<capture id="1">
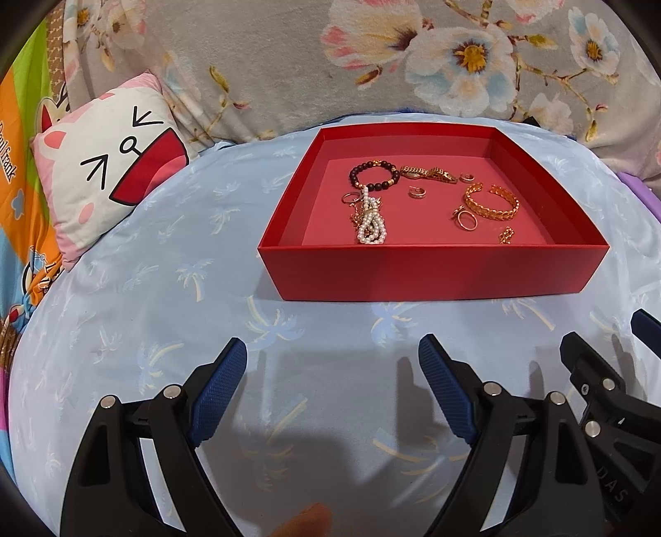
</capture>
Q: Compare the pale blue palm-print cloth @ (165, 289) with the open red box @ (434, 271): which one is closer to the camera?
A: open red box
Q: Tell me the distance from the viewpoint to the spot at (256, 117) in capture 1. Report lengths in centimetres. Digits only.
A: 44.5
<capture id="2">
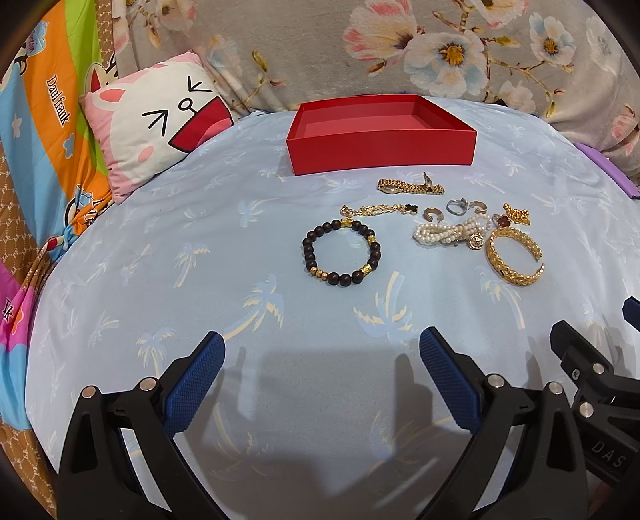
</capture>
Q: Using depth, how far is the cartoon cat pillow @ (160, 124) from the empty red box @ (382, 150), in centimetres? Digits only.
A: 46.8
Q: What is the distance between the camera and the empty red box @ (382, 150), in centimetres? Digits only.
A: 26.4
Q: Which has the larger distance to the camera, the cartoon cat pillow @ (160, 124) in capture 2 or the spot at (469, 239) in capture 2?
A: cartoon cat pillow @ (160, 124) in capture 2
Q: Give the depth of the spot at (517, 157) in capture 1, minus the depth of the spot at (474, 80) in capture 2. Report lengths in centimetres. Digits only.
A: -19.5
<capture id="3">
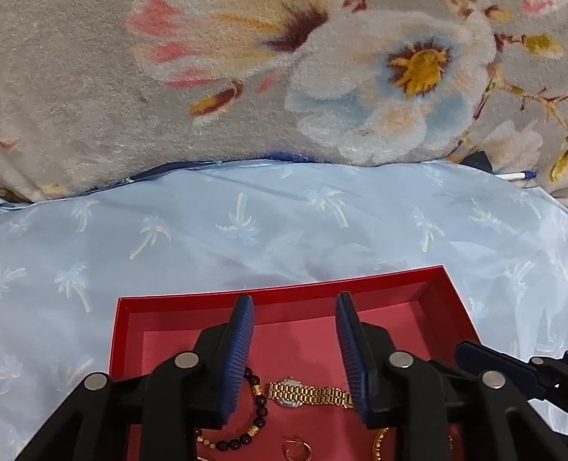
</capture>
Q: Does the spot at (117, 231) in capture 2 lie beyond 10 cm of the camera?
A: yes
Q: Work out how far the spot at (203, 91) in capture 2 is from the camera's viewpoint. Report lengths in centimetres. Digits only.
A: 44.6
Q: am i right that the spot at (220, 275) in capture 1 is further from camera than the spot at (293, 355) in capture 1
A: yes
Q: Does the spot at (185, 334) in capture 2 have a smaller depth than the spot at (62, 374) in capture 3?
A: yes
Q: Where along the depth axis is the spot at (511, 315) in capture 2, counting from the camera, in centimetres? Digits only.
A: 12.4
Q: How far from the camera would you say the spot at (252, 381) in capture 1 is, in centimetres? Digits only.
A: 13.2
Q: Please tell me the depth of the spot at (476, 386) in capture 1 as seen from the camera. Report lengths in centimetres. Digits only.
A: 6.9
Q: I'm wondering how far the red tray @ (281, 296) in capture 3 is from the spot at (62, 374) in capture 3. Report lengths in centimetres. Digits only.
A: 19.2
